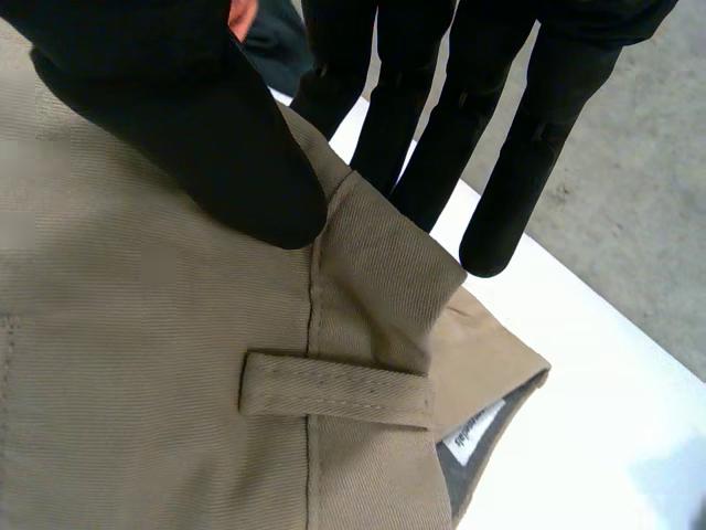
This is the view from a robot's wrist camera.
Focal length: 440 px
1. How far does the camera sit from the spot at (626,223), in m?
0.56 metres
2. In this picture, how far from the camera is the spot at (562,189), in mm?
595 millimetres
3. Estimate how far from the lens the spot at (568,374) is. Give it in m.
0.36 metres
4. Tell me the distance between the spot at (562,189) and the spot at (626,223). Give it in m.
0.09 metres
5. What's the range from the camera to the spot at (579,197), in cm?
59 centimetres
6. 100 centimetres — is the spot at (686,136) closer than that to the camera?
Yes
